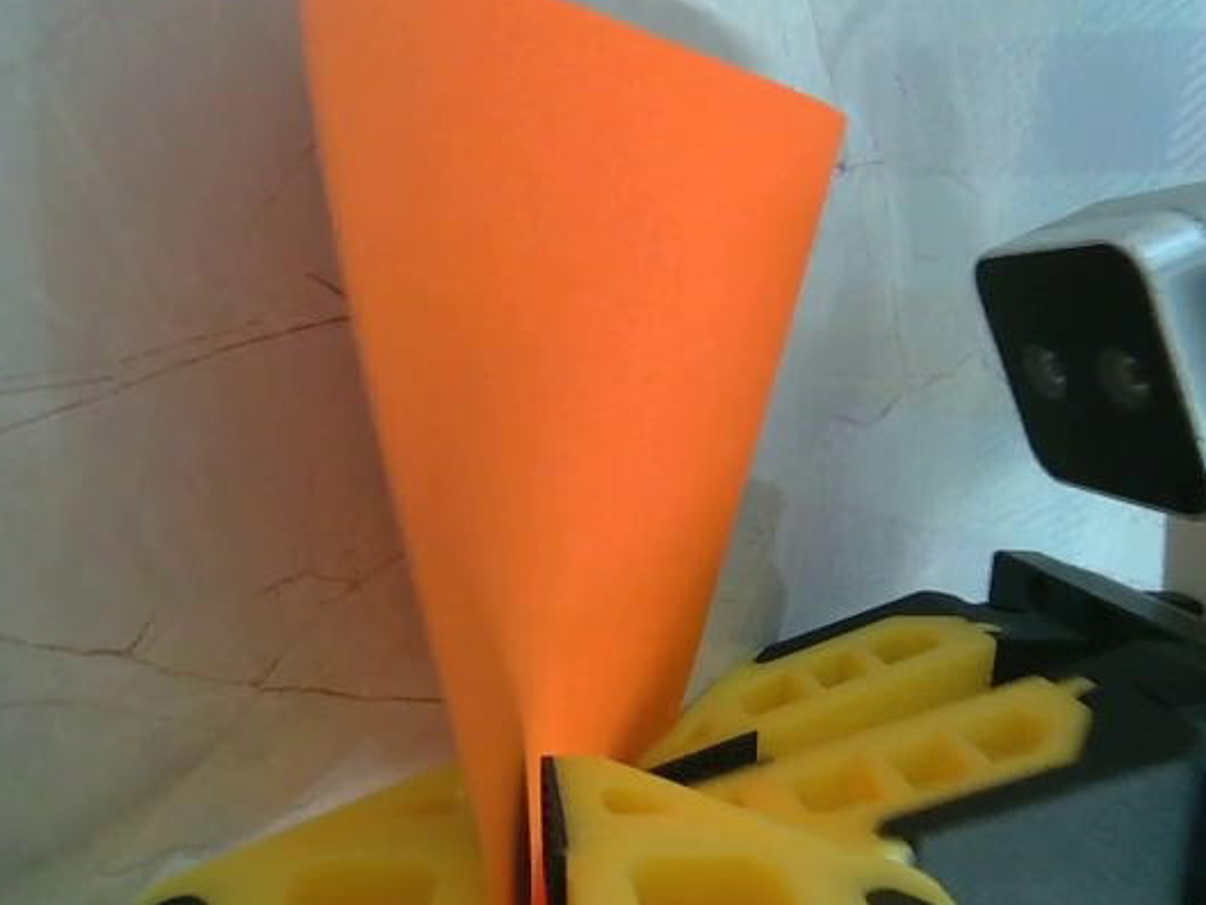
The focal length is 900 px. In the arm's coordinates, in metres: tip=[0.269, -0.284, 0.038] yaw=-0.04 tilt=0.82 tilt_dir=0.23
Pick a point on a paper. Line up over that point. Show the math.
Paper: pixel (561, 368)
Going straight down, the gripper lands at: (406, 725)
Offset right in the image ≈ 0.020 m
Offset up in the image ≈ 0.041 m
Image right, in the arm's axes = (cos(yaw), sin(yaw)) = (cos(-0.04), sin(-0.04)) = (0.999, -0.040)
Image up, in the arm's axes = (-sin(yaw), cos(yaw)) = (0.040, 0.999)
Move = offset right * image right + offset up * image up = 0.020 * (0.999, -0.040) + 0.041 * (0.040, 0.999) = (0.022, 0.040) m
Goal = tip + move = (0.269, -0.284) + (0.022, 0.040) = (0.291, -0.244) m
Length of the move = sqrt(0.022^2 + 0.040^2) = 0.046 m
Lined up to begin with (within 0.02 m)? 0.046 >= 0.02, so no
